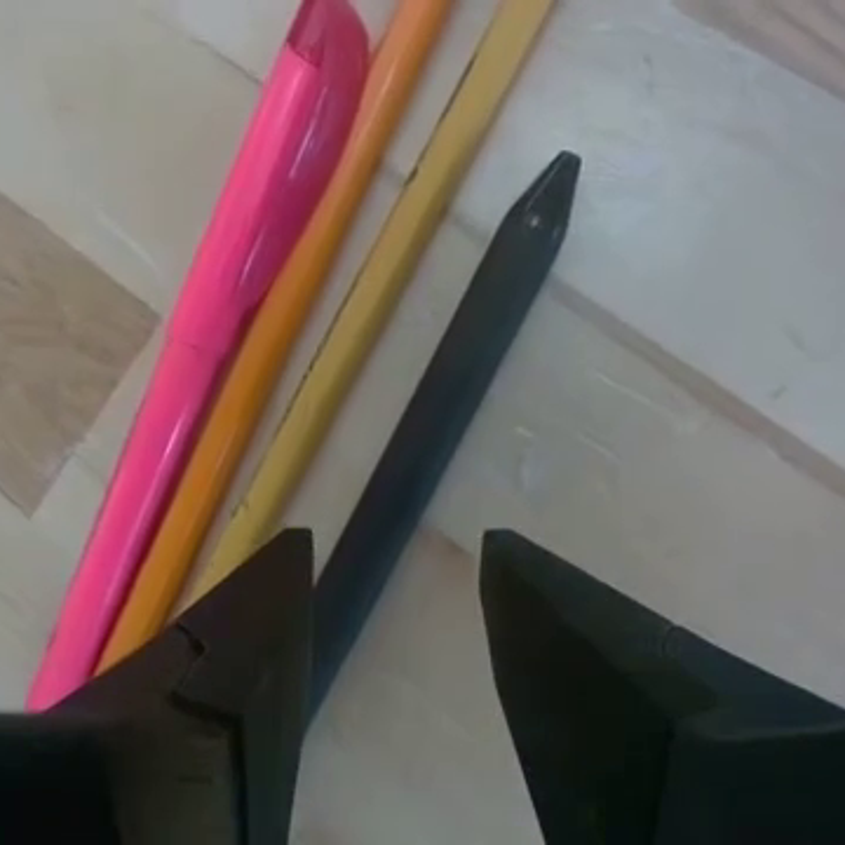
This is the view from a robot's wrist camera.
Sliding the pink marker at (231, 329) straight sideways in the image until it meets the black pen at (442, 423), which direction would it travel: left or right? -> right
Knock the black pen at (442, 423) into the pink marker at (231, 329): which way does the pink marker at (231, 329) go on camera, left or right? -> left
